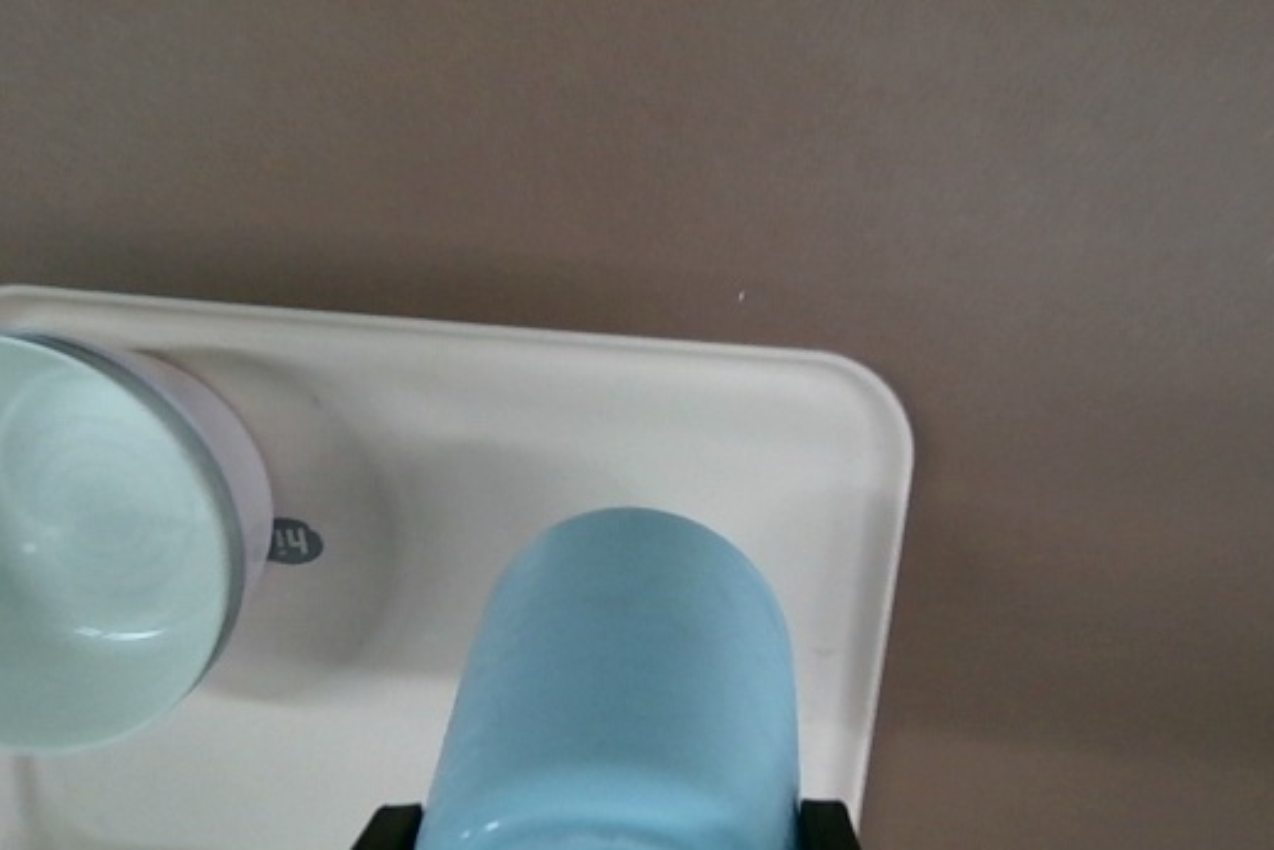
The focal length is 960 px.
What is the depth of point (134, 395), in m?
0.246
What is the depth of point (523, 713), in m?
0.144
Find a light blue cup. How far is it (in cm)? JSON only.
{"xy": [609, 782], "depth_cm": 12.8}
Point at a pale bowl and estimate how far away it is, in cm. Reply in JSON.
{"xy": [38, 533], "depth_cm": 29.8}
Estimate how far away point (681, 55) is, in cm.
27.6
